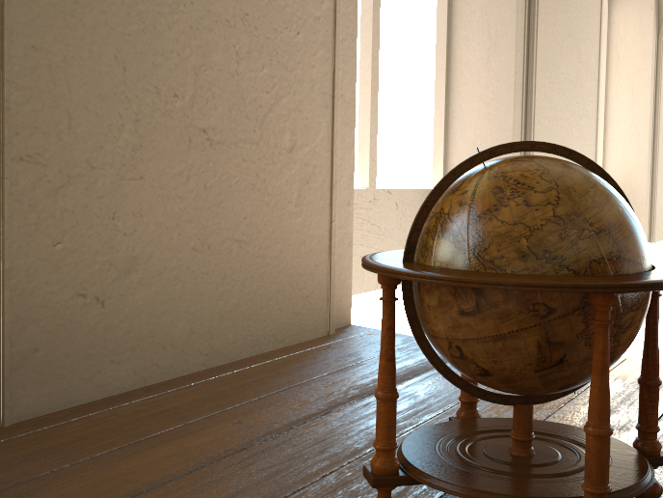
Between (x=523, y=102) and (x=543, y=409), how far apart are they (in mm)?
6621

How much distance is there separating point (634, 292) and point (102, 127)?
10.4ft

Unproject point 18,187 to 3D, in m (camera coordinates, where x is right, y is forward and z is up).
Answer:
(-1.57, 4.37, 0.31)

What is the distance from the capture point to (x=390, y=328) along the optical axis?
3129 millimetres

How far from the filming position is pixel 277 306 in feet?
20.7

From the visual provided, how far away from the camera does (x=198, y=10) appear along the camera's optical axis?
5.39m

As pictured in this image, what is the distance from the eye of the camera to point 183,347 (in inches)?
216

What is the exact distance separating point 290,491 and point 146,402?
5.17 ft

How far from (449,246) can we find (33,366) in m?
2.57

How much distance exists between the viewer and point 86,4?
464 centimetres

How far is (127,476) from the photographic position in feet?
12.1

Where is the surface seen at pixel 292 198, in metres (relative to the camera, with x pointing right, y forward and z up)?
(-0.29, 6.40, 0.38)

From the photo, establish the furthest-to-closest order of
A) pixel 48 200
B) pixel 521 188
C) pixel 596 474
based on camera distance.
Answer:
pixel 48 200, pixel 521 188, pixel 596 474

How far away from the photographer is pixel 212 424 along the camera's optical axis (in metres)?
4.46

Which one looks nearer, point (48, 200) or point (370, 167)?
point (48, 200)

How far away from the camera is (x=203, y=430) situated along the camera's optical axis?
4.35 m

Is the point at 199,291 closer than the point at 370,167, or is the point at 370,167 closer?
the point at 199,291

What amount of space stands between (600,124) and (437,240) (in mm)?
15611

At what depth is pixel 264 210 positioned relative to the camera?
611cm

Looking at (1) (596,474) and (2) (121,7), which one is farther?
(2) (121,7)

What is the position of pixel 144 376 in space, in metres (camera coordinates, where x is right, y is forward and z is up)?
(-1.12, 5.21, -0.76)

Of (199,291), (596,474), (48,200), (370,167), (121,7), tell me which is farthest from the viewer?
(370,167)

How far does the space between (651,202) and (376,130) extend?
10236 millimetres
